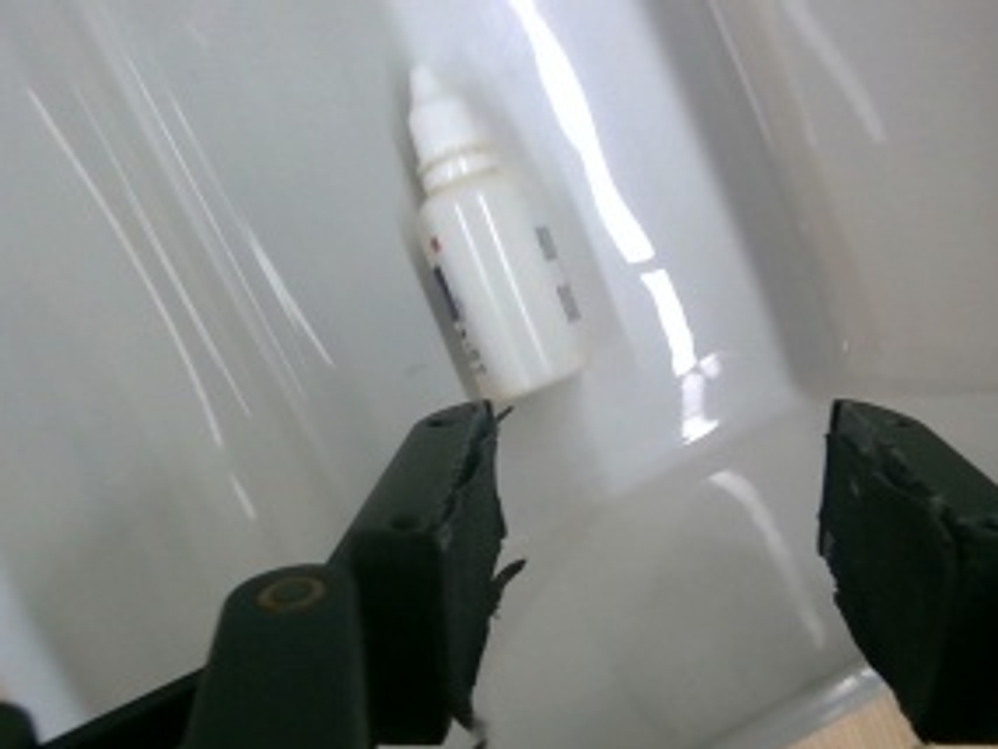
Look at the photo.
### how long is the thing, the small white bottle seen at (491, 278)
about 8.7 cm

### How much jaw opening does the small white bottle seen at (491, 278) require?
about 3.2 cm

